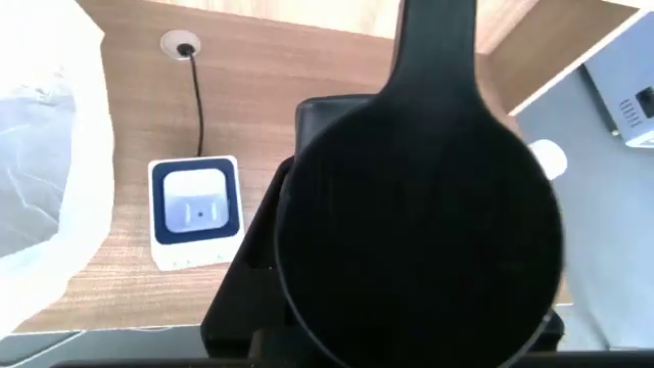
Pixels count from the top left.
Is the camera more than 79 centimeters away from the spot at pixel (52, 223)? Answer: No.
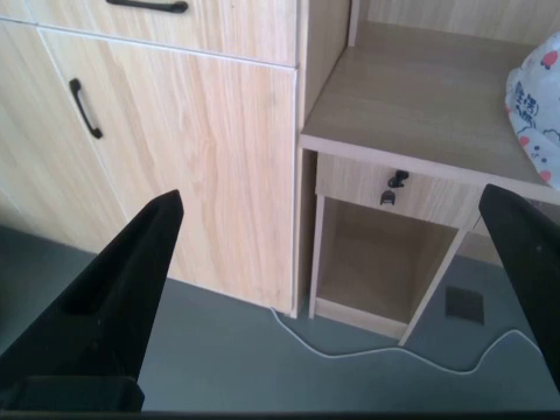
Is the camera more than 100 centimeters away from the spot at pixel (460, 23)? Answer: No.
